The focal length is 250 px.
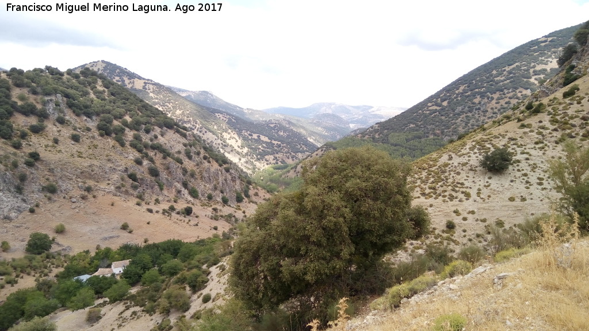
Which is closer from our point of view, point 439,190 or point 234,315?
point 234,315

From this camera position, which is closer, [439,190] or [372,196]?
[372,196]

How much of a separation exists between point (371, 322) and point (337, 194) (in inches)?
250

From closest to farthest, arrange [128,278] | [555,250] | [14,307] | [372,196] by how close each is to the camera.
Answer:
1. [555,250]
2. [372,196]
3. [14,307]
4. [128,278]

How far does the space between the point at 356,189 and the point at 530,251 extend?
6.95 metres

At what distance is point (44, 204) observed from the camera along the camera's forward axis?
1961 inches

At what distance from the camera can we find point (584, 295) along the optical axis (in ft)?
15.8

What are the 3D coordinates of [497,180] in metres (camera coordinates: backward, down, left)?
(-22.31, 1.37, -18.33)

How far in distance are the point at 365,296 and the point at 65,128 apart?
260 ft

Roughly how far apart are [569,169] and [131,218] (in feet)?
224

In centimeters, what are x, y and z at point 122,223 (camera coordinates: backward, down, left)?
(-5391, 1259, 3740)

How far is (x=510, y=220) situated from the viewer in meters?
18.3

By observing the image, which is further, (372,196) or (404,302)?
(372,196)

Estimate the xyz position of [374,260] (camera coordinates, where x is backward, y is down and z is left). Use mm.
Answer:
(-14711, 5659, -4736)

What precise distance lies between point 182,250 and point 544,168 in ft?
165

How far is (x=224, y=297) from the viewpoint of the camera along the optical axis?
2375 cm

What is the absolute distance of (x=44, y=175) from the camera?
52000 mm

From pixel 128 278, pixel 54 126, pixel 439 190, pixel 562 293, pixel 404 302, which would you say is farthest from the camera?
pixel 54 126

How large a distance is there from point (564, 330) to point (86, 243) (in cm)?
6402

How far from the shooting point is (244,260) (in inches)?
534

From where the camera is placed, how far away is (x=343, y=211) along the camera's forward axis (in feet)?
41.0

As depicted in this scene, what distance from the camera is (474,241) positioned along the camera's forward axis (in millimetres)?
17594

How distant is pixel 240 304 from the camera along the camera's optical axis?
15578 millimetres
